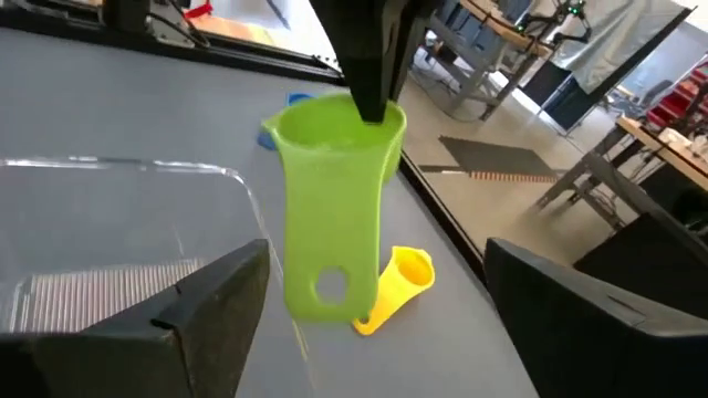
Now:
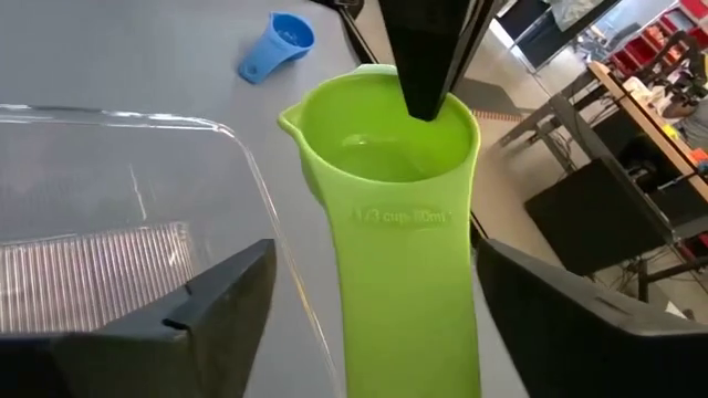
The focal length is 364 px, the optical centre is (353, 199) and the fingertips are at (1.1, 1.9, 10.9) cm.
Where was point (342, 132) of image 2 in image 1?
[315, 140]
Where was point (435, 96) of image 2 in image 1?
[376, 101]
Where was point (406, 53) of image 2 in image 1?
[352, 74]
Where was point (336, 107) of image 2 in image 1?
[309, 121]
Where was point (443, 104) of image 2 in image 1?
[385, 110]
